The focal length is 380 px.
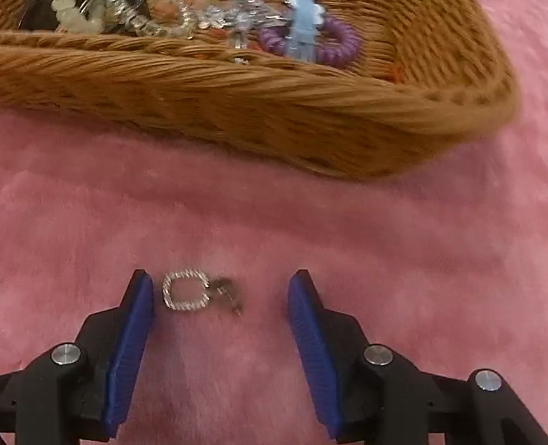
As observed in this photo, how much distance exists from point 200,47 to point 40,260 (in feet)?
0.313

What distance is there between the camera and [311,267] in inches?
5.19

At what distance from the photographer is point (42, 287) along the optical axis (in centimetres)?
11.8

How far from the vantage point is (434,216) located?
0.486 ft

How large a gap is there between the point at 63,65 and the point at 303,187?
99mm

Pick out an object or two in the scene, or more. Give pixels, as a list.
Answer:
- wicker basket (287, 109)

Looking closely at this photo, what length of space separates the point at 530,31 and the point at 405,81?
24.2cm

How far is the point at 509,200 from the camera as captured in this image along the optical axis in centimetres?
15.6

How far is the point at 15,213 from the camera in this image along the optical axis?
0.435 feet

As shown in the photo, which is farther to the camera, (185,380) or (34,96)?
(34,96)

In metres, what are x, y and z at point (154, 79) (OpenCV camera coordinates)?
(-0.034, -0.041, 0.102)

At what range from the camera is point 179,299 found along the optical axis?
12.1cm

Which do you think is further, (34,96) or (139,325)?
(34,96)

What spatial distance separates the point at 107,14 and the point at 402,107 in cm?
13.5

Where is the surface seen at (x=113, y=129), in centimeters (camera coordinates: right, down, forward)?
(-7.3, -4.2, 16.1)

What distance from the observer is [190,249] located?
0.132 meters

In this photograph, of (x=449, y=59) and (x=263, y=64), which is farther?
(x=449, y=59)

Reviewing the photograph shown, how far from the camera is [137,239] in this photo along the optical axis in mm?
132
